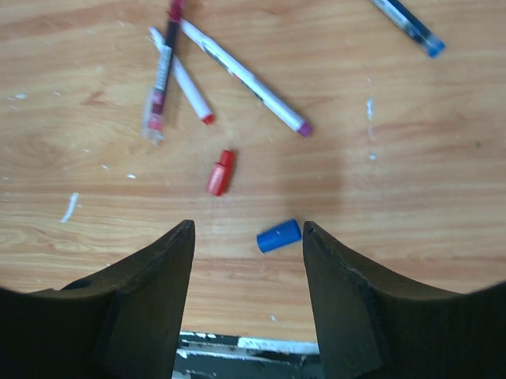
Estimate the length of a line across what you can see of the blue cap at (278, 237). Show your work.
Actual span ~ 1.5 cm
Edge pixels: (274, 226), (282, 246)
Span in the image = sqrt((282 - 274)**2 + (246 - 226)**2) = 22 px
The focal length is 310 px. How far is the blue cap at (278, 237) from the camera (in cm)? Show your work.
Depth = focal length * actual span / span in the image = 310 * 1.5 / 22 = 21.1 cm
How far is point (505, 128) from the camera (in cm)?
19.2
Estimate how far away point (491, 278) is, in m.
0.207
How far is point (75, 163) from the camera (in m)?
0.265
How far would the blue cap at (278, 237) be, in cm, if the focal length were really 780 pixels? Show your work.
Depth = focal length * actual span / span in the image = 780 * 1.5 / 22 = 53.2 cm
